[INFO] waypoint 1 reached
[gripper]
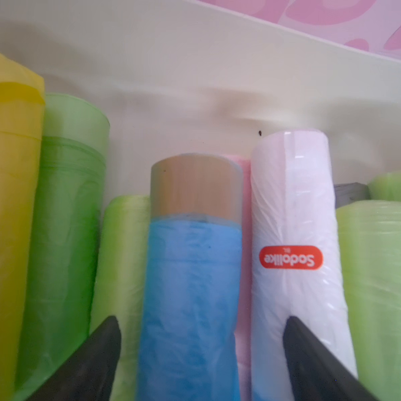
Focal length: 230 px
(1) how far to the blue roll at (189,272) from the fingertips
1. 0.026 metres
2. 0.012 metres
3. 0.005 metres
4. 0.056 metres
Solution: 1
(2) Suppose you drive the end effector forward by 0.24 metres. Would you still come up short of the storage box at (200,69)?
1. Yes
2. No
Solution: 2
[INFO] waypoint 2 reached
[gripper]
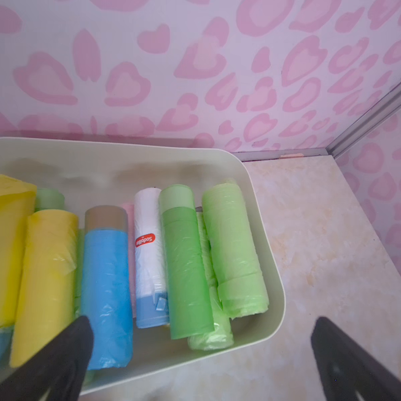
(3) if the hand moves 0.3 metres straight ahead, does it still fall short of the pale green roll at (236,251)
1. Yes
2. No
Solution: 2
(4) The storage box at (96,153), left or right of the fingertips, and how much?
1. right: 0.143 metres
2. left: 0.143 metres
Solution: 2
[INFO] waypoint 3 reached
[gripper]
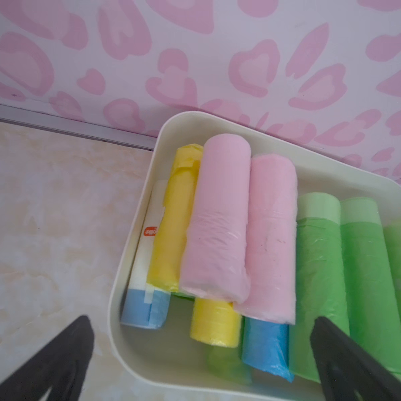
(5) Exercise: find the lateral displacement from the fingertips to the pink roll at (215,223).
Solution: right: 0.010 metres
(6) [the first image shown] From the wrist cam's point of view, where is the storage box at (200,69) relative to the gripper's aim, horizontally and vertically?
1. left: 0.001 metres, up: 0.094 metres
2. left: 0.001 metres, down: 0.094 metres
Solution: 1
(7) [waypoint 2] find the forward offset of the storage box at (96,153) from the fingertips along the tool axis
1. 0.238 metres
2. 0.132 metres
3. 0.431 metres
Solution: 1
